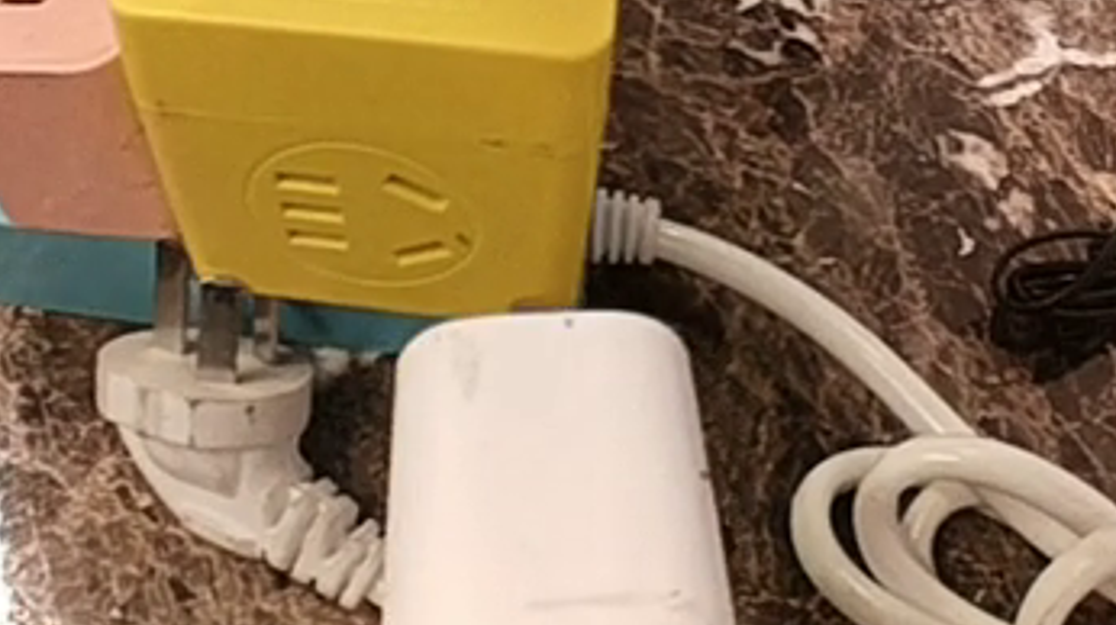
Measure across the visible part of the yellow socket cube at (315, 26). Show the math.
Real size: about 5.7 cm
Edge pixels: (113, 10), (614, 52)
Size in pixels = sqrt((614 - 113)^2 + (52 - 10)^2) = 503 px
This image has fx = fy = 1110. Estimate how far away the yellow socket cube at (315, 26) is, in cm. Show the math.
Distance = focal length * real size / size in pixels = 1110 * 5.7 / 503 = 12.6 cm
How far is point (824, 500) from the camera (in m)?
0.169
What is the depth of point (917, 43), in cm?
24.4
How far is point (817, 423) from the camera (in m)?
0.190
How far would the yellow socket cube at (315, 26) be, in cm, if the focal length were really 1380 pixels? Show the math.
Distance = focal length * real size / size in pixels = 1380 * 5.7 / 503 = 15.6 cm
